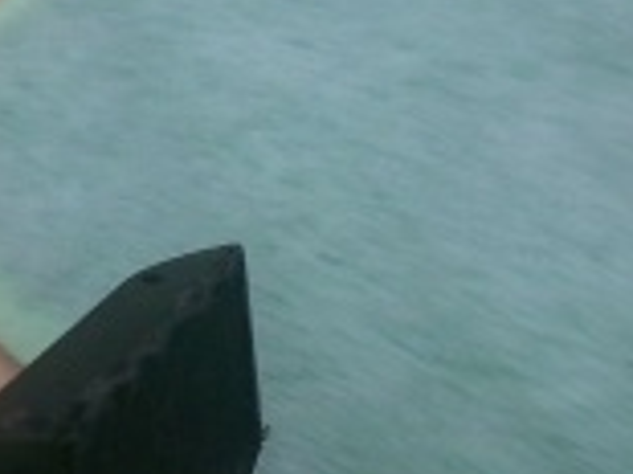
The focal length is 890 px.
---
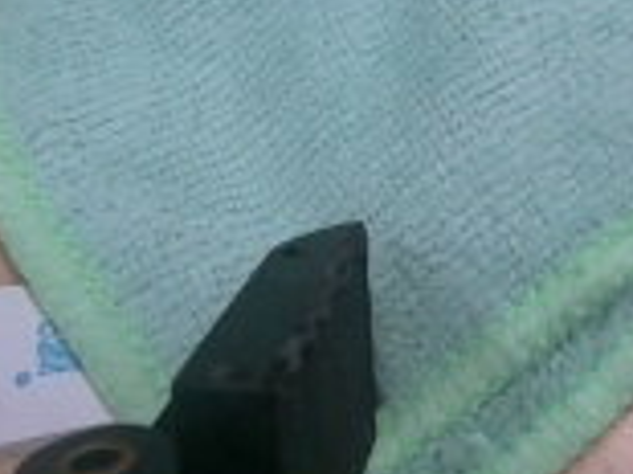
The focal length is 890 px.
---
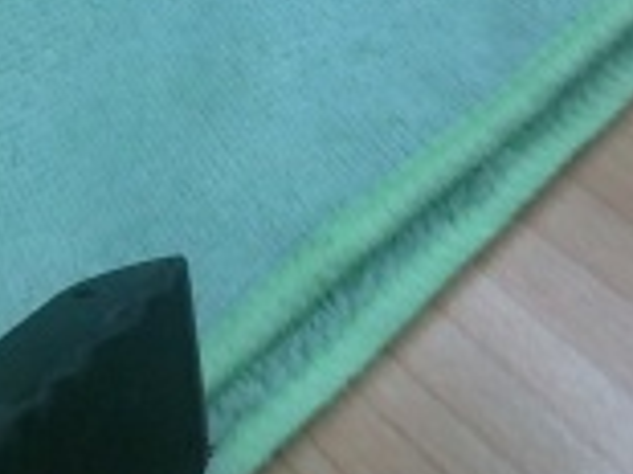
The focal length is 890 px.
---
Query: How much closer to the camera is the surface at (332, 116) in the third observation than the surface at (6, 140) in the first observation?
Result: 3 cm
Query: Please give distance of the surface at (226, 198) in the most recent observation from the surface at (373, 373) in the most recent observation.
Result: About 3 cm
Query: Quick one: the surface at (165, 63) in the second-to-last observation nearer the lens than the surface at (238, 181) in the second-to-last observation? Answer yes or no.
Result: No
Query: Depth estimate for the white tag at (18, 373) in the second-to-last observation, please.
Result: About 12 cm
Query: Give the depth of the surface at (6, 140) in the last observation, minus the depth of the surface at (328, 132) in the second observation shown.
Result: 5 cm
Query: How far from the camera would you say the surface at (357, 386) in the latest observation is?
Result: About 13 cm
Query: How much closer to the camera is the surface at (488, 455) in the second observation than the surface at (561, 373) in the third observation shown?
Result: 2 cm
